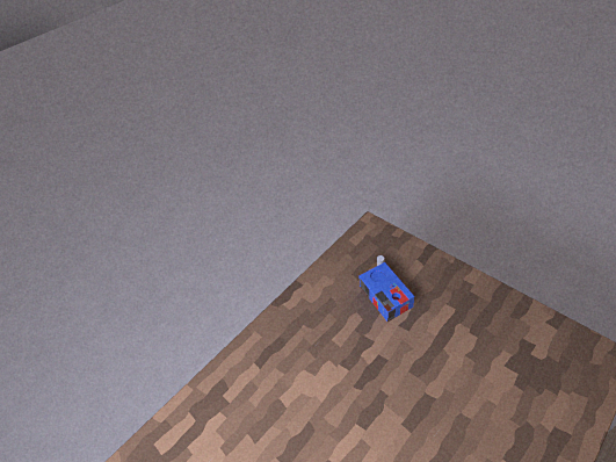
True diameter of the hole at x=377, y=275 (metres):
0.032 metres
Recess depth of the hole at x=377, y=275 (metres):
0.006 metres
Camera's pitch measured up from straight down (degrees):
43 deg
